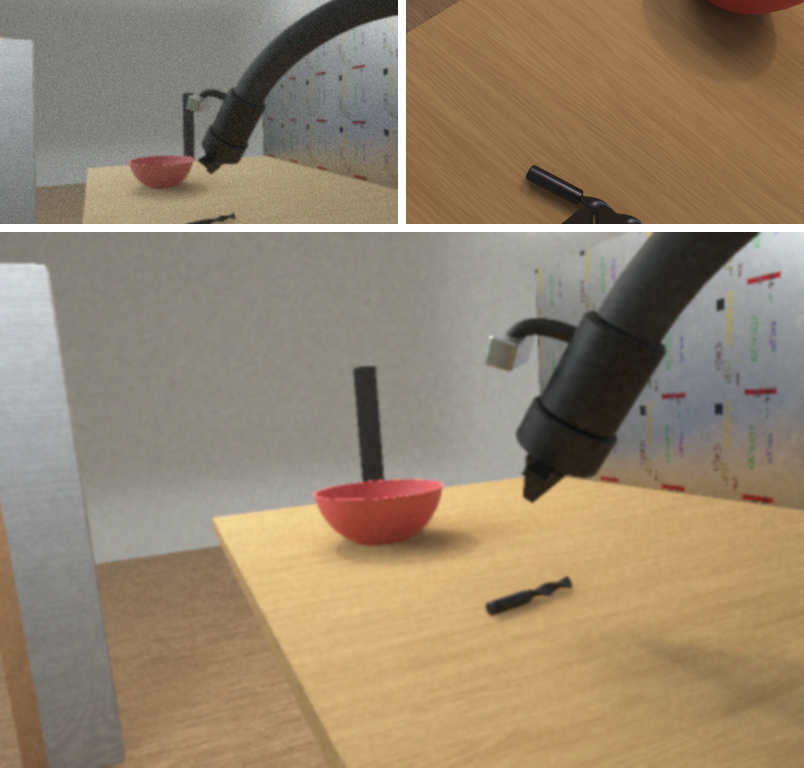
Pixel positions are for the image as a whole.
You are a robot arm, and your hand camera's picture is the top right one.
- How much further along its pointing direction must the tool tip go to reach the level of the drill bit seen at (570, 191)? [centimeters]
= 7.7
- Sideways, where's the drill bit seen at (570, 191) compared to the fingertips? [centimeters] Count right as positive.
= -1.9
